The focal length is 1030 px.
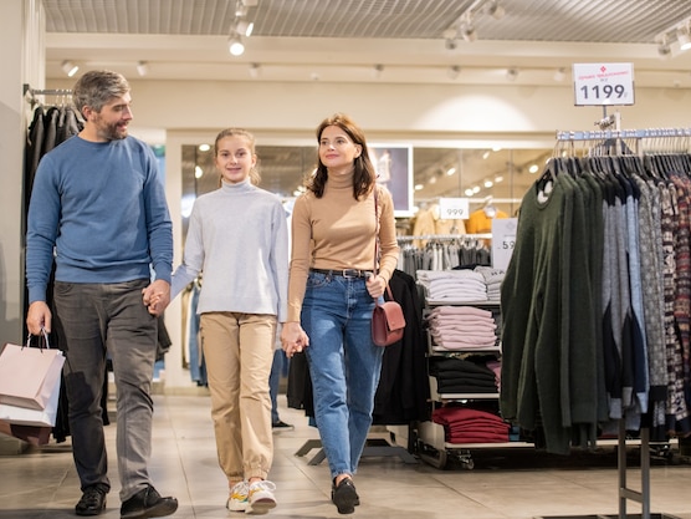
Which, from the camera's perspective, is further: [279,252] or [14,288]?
[14,288]

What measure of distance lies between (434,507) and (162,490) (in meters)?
1.27

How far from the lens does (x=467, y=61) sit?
10475mm

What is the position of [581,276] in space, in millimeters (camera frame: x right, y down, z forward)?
(735, 54, 3202)

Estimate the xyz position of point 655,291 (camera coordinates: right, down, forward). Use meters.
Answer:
(0.98, 0.10, 3.25)

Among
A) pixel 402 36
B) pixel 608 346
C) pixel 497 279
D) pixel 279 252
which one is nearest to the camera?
pixel 608 346

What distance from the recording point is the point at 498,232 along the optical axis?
209 inches

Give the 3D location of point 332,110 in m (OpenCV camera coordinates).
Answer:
(-0.14, -1.65, 11.36)

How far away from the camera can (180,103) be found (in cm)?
1126

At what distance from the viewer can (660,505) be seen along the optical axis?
4.19 m

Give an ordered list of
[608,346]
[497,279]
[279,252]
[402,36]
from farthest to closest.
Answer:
[402,36]
[497,279]
[279,252]
[608,346]

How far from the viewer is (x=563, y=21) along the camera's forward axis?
9.55 m

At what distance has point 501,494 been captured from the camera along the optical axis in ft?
14.7

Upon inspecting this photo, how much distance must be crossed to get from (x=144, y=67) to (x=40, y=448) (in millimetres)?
5235

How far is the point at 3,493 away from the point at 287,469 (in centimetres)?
146

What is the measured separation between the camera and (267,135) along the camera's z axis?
11.5 meters

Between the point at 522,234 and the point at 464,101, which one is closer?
the point at 522,234

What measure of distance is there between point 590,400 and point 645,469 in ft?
1.83

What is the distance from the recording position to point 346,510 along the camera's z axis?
376cm

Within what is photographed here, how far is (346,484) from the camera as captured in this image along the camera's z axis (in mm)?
3752

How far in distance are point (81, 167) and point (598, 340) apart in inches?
77.3

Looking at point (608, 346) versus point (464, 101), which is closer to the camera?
point (608, 346)

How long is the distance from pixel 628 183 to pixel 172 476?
2.81m
